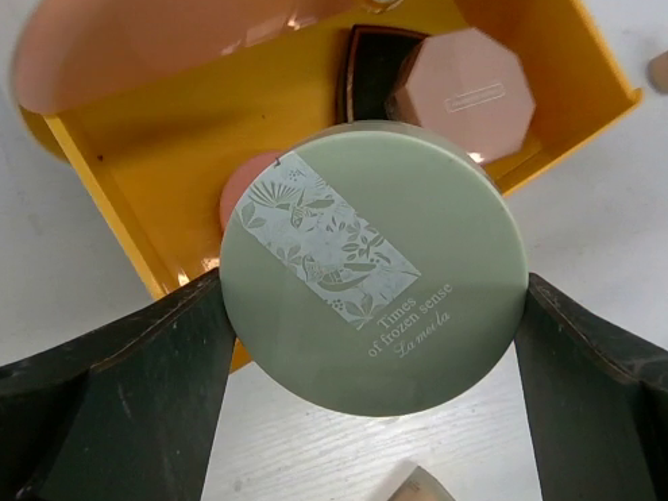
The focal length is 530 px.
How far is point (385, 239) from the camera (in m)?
0.118
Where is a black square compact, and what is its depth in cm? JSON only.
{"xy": [369, 70], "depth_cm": 25.9}
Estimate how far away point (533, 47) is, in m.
0.270
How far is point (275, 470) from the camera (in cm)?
32.9
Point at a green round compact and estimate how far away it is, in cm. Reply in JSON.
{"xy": [377, 218], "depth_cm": 11.7}
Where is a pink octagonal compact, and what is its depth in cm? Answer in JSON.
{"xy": [460, 93], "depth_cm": 24.1}
